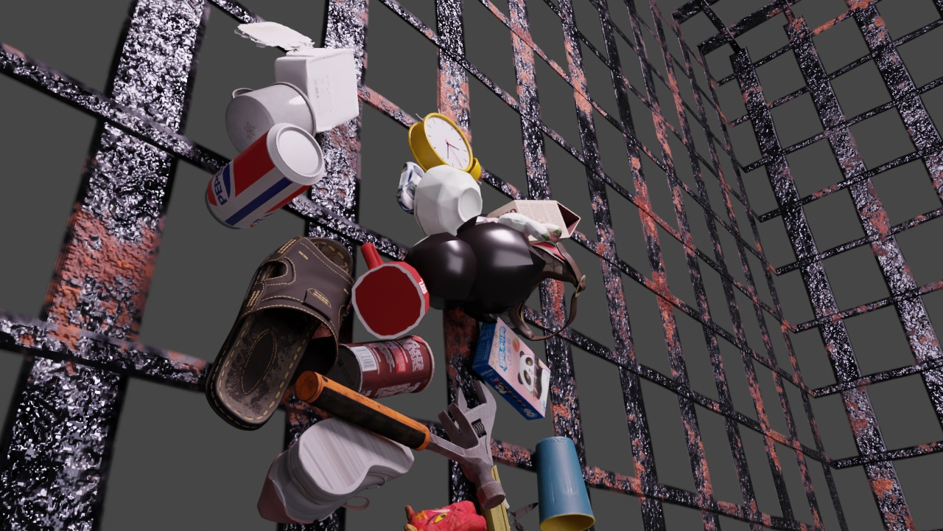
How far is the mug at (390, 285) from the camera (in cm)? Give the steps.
Opposite edges: (372, 243), (372, 335)
True size ≈ 11.1 cm
Size in the image = 335 - 243 = 92 px
Focal length ≈ 680 px
Depth = focal length · true size / size in the image = 680 · 11.1 / 92 = 82.0 cm
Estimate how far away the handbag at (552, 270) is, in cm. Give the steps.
Opposite edges: (561, 242), (528, 339)
True size ≈ 15.7 cm
Size in the image = √((561 - 528)² + (339 - 242)²) = 102 px
Depth = focal length · true size / size in the image = 680 · 15.7 / 102 = 104.7 cm
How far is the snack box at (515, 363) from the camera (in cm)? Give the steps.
Opposite edges: (478, 335), (546, 402)
True size ≈ 14.4 cm
Size in the image = √((546 - 478)² + (402 - 335)²) = 95 px
Depth = focal length · true size / size in the image = 680 · 14.4 / 95 = 103.1 cm
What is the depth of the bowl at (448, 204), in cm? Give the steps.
Opposite edges: (447, 165), (447, 232)
True size ≈ 10.1 cm
Size in the image = 232 - 165 = 67 px
Depth = focal length · true size / size in the image = 680 · 10.1 / 67 = 102.5 cm
